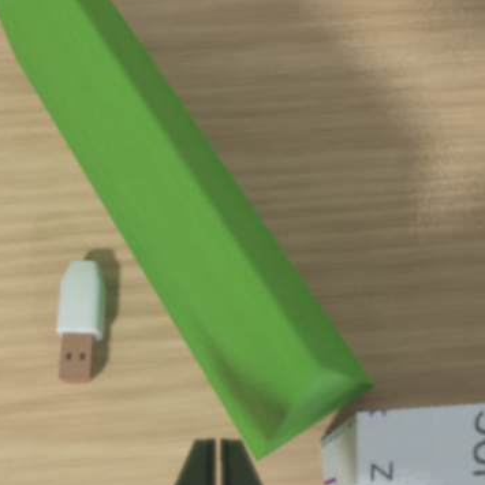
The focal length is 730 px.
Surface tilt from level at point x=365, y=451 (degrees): 39
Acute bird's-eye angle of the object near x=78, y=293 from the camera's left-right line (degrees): 90
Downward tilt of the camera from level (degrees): 69
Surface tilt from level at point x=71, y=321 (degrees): 2
